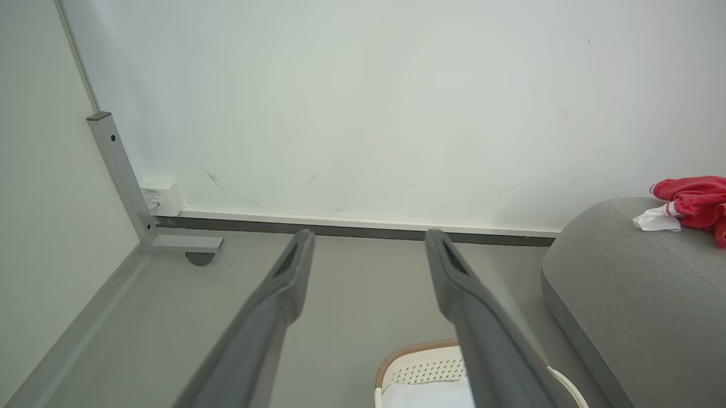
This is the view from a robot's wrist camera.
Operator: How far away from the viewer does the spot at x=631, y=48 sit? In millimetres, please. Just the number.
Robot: 599
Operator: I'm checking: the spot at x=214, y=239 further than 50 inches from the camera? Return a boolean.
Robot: false
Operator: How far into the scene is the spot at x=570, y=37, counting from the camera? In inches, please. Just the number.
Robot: 23.2
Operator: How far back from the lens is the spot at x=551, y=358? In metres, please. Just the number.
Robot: 0.612
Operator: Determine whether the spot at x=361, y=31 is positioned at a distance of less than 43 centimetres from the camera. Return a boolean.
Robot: false
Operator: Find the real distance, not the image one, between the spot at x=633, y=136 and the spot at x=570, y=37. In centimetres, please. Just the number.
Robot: 35.6
